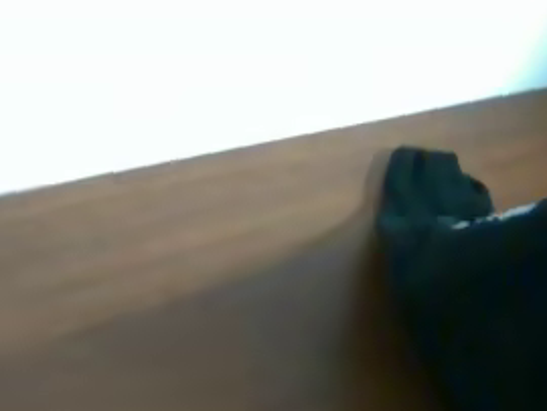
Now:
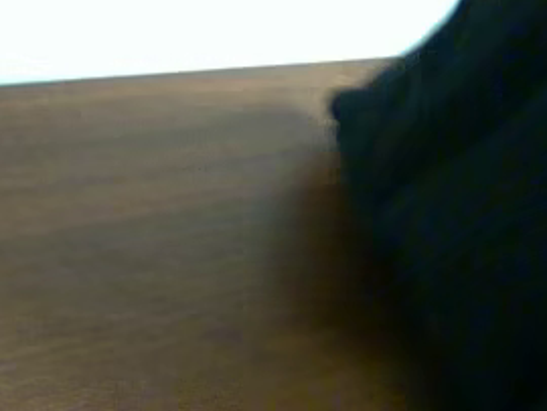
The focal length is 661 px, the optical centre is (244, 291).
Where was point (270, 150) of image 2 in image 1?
[240, 233]
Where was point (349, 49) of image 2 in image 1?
[308, 123]
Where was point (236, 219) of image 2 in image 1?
[211, 307]
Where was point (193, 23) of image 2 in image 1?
[151, 121]
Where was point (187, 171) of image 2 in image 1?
[159, 264]
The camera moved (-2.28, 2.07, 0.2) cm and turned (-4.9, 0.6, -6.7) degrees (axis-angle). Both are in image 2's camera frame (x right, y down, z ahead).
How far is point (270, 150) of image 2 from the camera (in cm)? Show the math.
In image 1: (240, 233)
Lens distortion: small
With the camera's turn undone = (240, 233) rotated by (4.9, -0.6, 6.7) degrees = (243, 175)
Shift in x = 243 − 270 = -27 px
Pixels from centre = 243 − 244 = -1 px
Depth = (focal length × move right − pixels from centre × move ahead) ÷ shift = (661 × (-2.28) − (-1) × 0.2) ÷ (-27) = (-1507.08 − (-0.2)) ÷ (-27) = -1506.88 ÷ (-27) = 55.8 cm
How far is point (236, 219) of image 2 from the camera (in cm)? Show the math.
In image 1: (211, 307)
Lens distortion: small
With the camera's turn undone = (211, 307) rotated by (4.9, -0.6, 6.7) degrees = (206, 246)
Shift in x = 206 − 236 = -30 px
Pixels from centre = 206 − 244 = -38 px
Depth = (focal length × move right − pixels from centre × move ahead) ÷ shift = (661 × (-2.28) − (-38) × 0.2) ÷ (-30) = (-1507.08 − (-7.6)) ÷ (-30) = -1499.48 ÷ (-30) = 50.0 cm
